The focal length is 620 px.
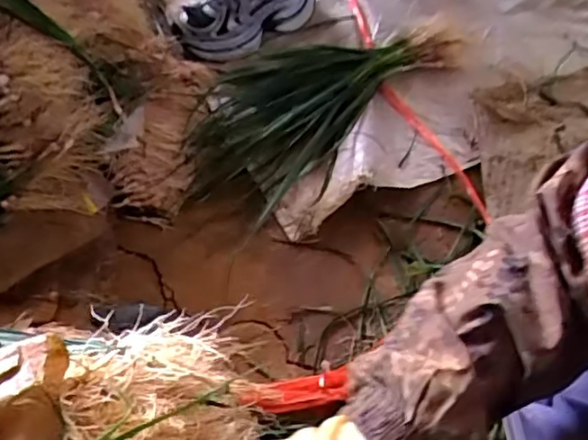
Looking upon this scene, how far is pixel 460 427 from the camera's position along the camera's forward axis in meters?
0.36

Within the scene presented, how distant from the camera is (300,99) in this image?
0.91 meters

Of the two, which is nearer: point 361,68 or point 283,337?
point 283,337

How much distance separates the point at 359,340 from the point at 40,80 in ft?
1.70

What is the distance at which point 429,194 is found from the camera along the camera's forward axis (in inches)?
34.90

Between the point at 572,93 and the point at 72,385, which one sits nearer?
the point at 72,385

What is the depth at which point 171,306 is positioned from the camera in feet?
2.77

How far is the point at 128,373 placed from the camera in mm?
506

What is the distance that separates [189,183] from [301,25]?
1.083 ft

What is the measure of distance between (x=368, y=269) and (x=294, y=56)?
1.099 ft

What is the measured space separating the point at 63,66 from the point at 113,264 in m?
0.28

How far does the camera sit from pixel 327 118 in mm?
918

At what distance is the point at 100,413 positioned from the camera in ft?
1.61

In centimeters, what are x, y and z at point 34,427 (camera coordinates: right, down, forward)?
(-19.3, 15.5, 45.8)

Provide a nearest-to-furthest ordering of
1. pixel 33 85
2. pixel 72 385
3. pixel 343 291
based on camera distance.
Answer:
pixel 72 385 → pixel 33 85 → pixel 343 291

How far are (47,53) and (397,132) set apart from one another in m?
0.50

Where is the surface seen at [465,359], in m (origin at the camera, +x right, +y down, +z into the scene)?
(0.103, 0.083, 0.371)

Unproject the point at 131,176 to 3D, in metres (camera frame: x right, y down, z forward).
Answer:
(-0.230, -0.061, 0.865)

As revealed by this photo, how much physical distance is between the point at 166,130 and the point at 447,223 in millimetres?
421

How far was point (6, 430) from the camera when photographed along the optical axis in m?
0.46

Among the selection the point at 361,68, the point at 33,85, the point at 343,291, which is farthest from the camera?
the point at 361,68

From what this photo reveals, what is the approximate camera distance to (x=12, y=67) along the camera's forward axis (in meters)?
0.74
